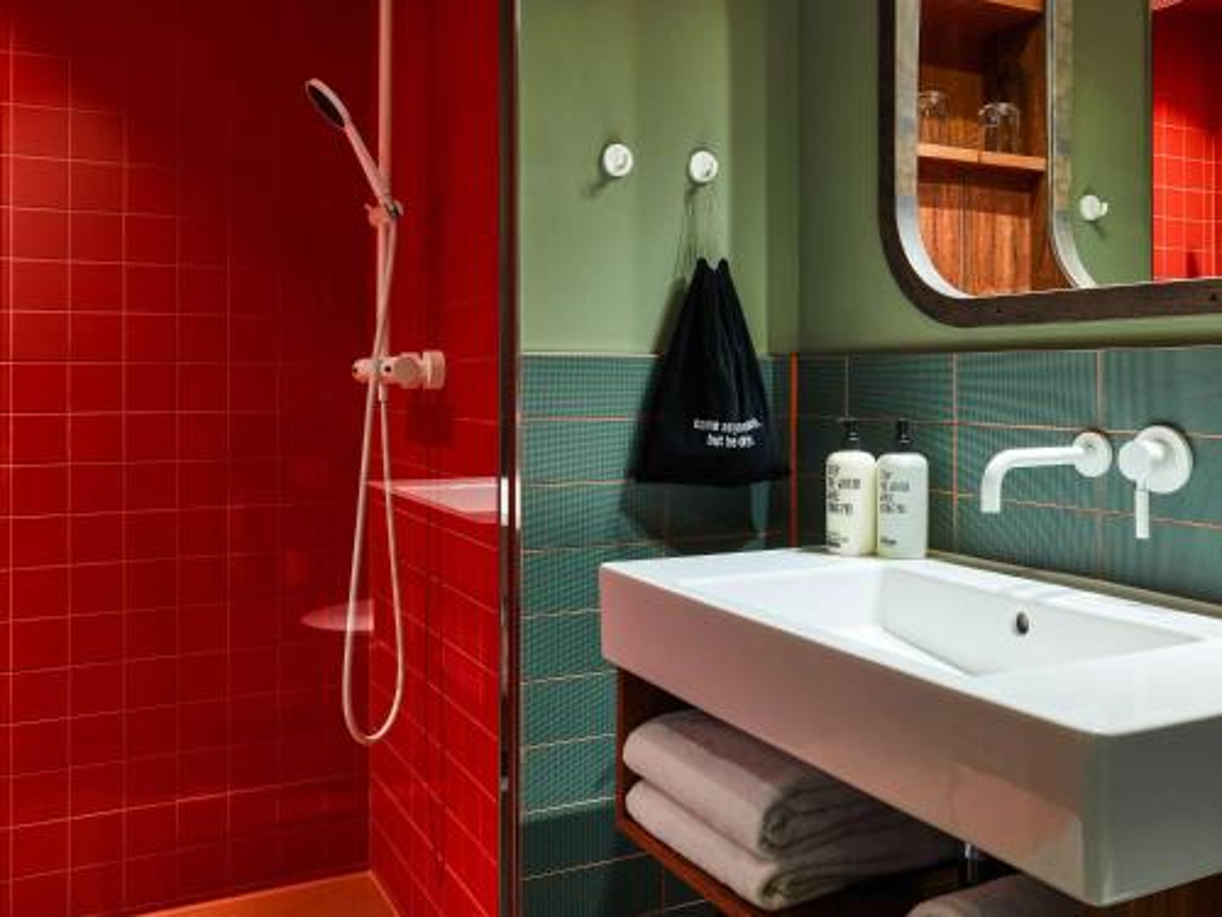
Do you think the black drawstring bag or the folded white towel at (746,786) is closer to the camera? Answer in a sentence.
=> Pretty sure it's the folded white towel.
what is distance of the wall-mounted faucet at (1054,456) to the camera
Tell me briefly.
=> Roughly 2.03 m from the viewpoint.
Distance of the soap dispenser bottle at (851,497) from the lens? Answer in a sentence.
=> It's about 2.28 m away.
Looking at this photo, is the point at (683,749) farther from the camera than the shower head at (355,140)?
=> no
